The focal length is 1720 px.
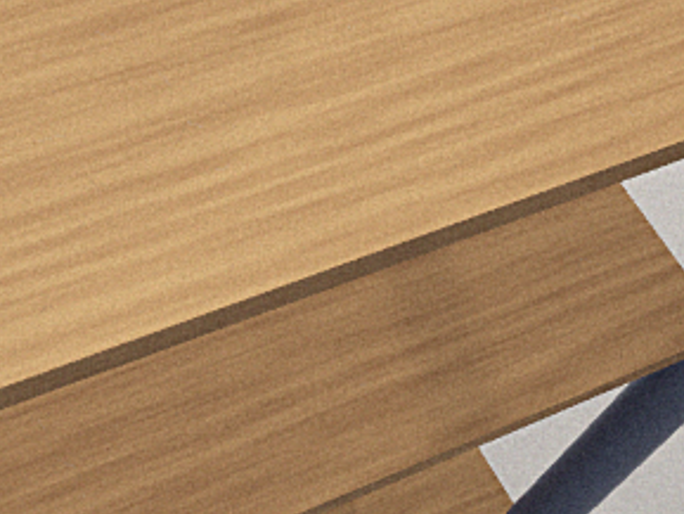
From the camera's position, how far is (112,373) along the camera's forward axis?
1.339 feet

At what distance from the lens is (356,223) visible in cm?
28.4

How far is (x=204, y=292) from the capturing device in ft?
0.88

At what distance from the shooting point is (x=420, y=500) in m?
0.57

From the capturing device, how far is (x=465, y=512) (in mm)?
574
